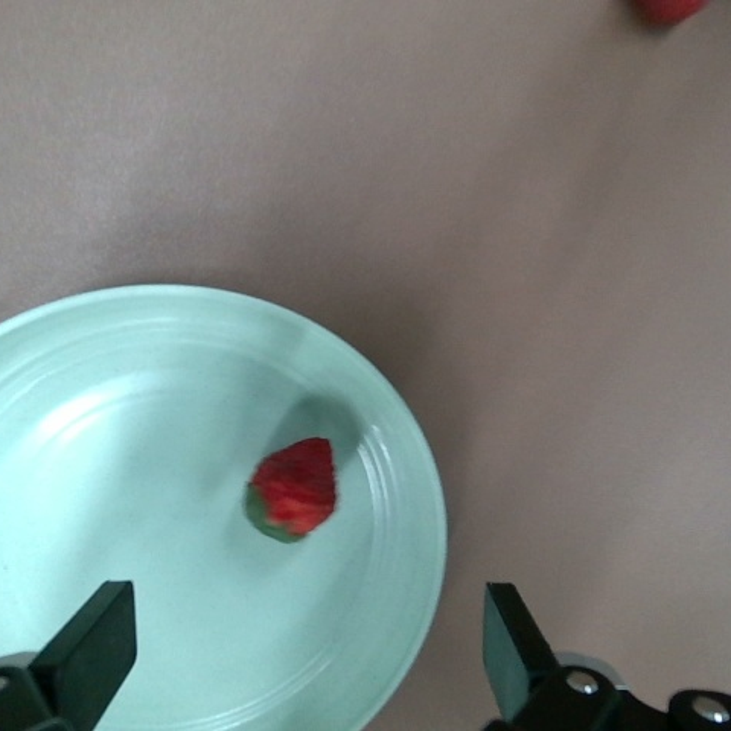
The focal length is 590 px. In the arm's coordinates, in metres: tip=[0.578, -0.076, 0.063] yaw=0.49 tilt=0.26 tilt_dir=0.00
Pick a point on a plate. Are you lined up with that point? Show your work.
Plate: pixel (40, 457)
Where the gripper would land: (293, 534)
Gap right in the image ≈ -0.083 m
Gap up in the image ≈ 0.026 m
Image right, in the arm's axes = (cos(yaw), sin(yaw)) = (cos(0.49), sin(0.49)) = (0.882, 0.471)
Image up, in the arm's axes = (-sin(yaw), cos(yaw)) = (-0.471, 0.882)
Move = gap right * image right + gap up * image up = -0.083 * (0.882, 0.471) + 0.026 * (-0.471, 0.882) = (-0.085, -0.016) m
New position = tip + move = (0.578, -0.076) + (-0.085, -0.016) = (0.493, -0.092) m
Distance to move = sqrt((-0.085)^2 + (-0.016)^2) = 0.086 m
Lined up (within 0.02 m)? 0.086 >= 0.02, so no
